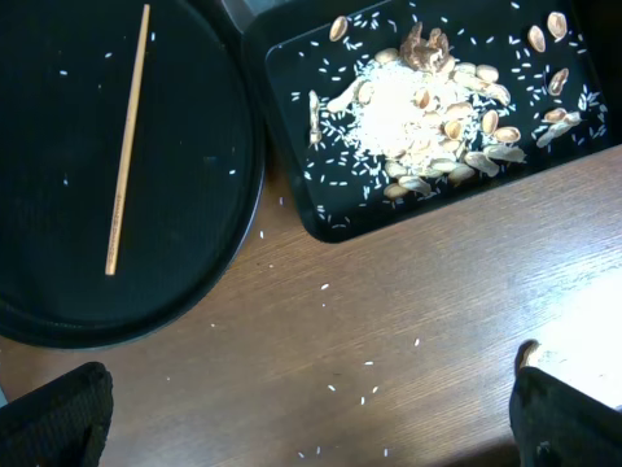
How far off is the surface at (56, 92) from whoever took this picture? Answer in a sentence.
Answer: Looking through the camera, the surface at (56, 92) is about 15.1 inches away.
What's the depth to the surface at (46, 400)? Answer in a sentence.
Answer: The camera is separated from the surface at (46, 400) by 2.9 inches.
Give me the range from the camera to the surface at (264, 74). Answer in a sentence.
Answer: The surface at (264, 74) lies at roughly 14.1 inches from the camera.
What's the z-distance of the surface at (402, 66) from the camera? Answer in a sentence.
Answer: The surface at (402, 66) lies at roughly 13.6 inches from the camera.
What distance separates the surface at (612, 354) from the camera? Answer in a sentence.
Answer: From the lens, the surface at (612, 354) is about 13.6 inches away.
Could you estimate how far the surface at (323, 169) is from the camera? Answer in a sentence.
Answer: In this image, the depth of the surface at (323, 169) is roughly 14.2 inches.
